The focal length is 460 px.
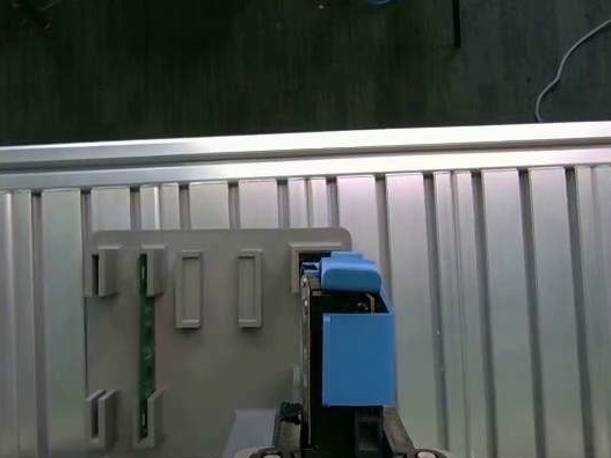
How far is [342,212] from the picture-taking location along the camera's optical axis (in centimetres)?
37.0

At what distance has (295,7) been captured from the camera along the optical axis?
1.206 metres

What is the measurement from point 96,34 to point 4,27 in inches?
9.46

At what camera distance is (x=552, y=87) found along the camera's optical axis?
1214 mm

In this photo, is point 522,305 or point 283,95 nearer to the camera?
point 522,305

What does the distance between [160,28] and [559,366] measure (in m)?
1.202

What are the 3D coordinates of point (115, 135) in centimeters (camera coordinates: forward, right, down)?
(118.7, -49.1, -24.3)

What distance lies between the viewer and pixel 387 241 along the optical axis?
14.63 inches

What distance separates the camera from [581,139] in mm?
376

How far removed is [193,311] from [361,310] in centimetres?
24.6

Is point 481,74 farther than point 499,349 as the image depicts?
Yes

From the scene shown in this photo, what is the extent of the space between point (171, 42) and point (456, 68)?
29.78 inches

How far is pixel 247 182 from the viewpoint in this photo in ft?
1.213

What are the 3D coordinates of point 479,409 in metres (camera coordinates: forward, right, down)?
(0.367, 0.141, 0.147)

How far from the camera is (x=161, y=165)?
0.372 meters

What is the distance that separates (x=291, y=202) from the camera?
36.9 cm

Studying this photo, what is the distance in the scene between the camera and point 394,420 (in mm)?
131

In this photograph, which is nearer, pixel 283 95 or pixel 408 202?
pixel 408 202

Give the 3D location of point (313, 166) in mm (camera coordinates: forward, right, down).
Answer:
(371, 7, -51)

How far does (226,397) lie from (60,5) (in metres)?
1.250

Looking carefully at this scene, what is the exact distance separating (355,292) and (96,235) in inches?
11.34
